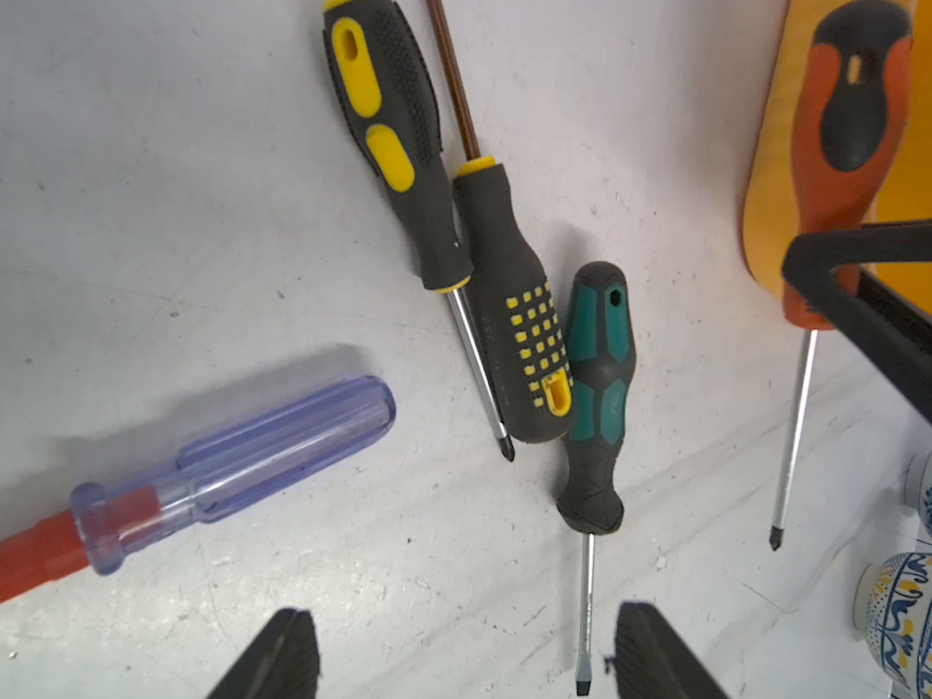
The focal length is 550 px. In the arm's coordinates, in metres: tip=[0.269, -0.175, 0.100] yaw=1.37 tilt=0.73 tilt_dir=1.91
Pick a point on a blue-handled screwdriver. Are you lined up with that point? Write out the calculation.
Blue-handled screwdriver: pixel (235, 453)
Going straight down, the gripper lands at: (291, 489)
Error right in the picture ≈ -0.014 m
Error up in the picture ≈ 0.012 m
Picture right, in the arm's axes = (cos(yaw), sin(yaw)) = (cos(1.37), sin(1.37)) = (0.199, 0.980)
Picture up, in the arm's axes = (-sin(yaw), cos(yaw)) = (-0.980, 0.199)
Move = error right × picture right + error up × picture up = -0.014 × (0.199, 0.980) + 0.012 × (-0.980, 0.199) = (-0.015, -0.011) m
New position = tip + move = (0.269, -0.175) + (-0.015, -0.011) = (0.254, -0.186) m
Distance to move = √((-0.015)² + (-0.011)²) = 0.019 m
Lined up (within 0.02 m)? 0.019 < 0.02, so yes
